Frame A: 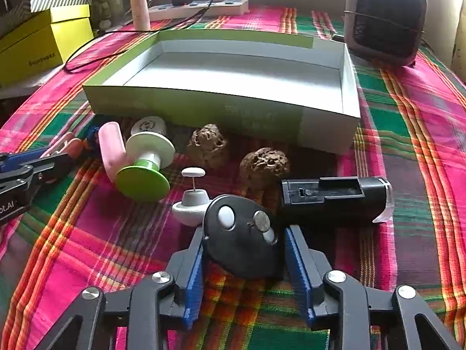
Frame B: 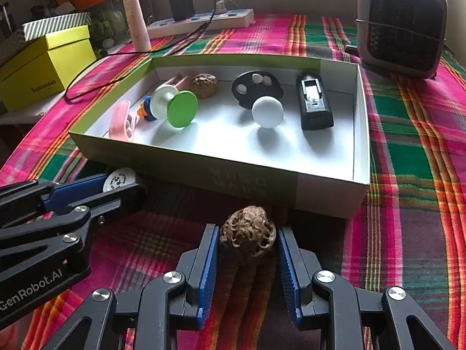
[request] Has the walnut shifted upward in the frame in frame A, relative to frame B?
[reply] Yes
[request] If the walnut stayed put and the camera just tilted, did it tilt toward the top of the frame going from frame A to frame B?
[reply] Yes
